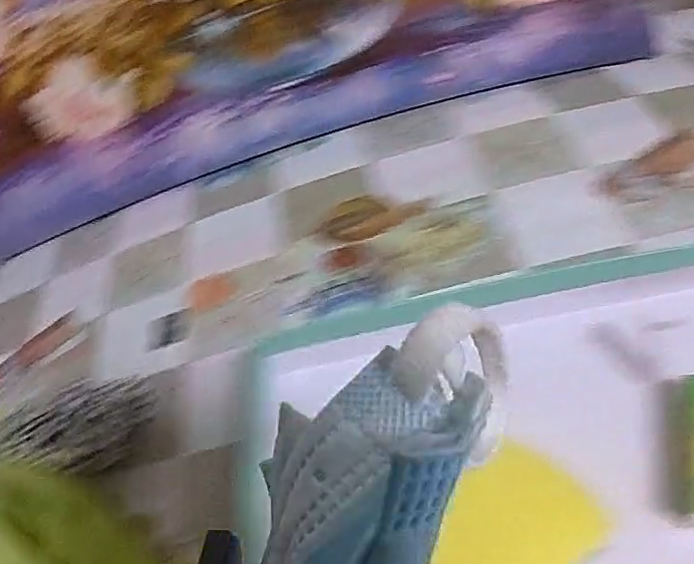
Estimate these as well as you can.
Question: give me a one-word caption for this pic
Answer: Gripper

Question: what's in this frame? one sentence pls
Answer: A blurry wrist-camera view of a blue-grey textured gripper holding a white ring-like item over a white surface with a green rim, with a checked, patterned covering behind it.

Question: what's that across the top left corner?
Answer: It's a blurry purple-edged surface with a brown, pink and white pattern on it.

Question: I want to know how far the spot at (216, 161) is from the camera. A rough figure will do. Reply in plain English.
Answer: The spot at (216, 161) sits about 18 inches away.

Question: From the camera's point of view, how much farther is the spot at (563, 8) than the spot at (652, 553)? A rough figure will do. Reply in plain English.
Answer: I'd say 8 inches.

Question: Which lies at a shorter distance from the camera: the point located at (531, 533) or the spot at (198, 91)? Reply in plain English.
Answer: Should be the point located at (531, 533).

